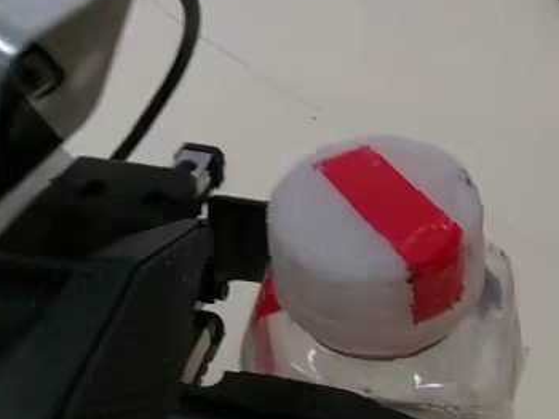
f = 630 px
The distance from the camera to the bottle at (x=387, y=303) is 9.7 cm.
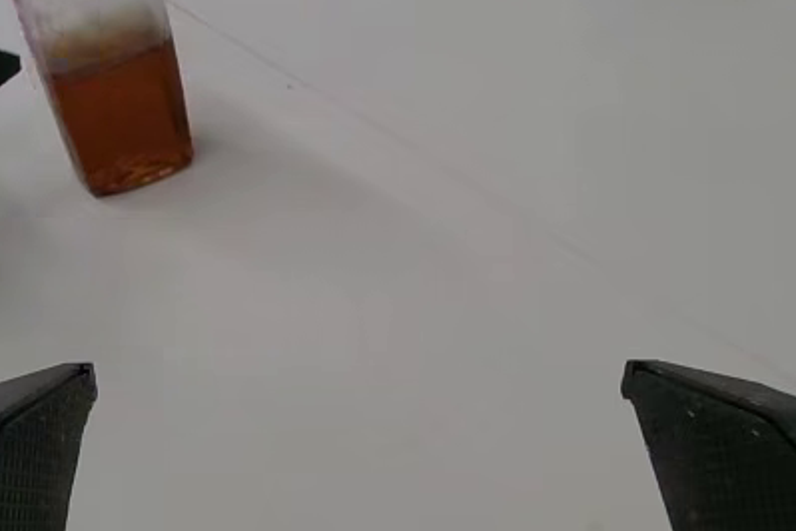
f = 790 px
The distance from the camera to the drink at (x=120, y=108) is 32.9 cm.
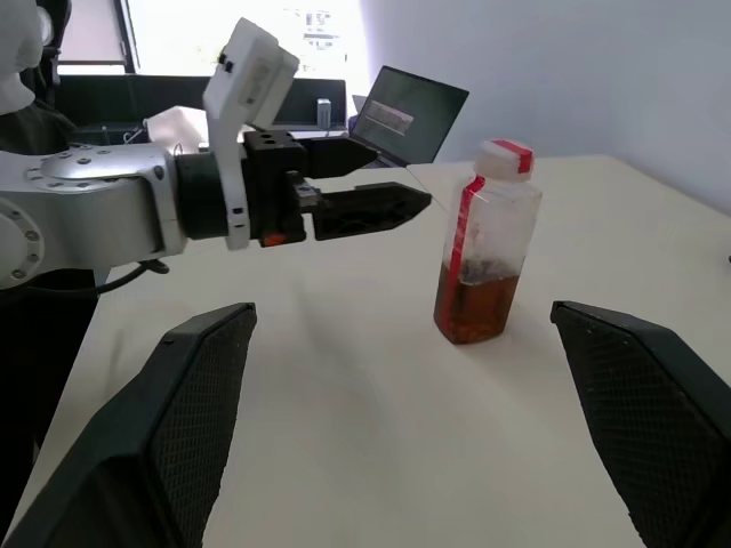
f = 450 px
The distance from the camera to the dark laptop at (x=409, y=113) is 109.8 cm.
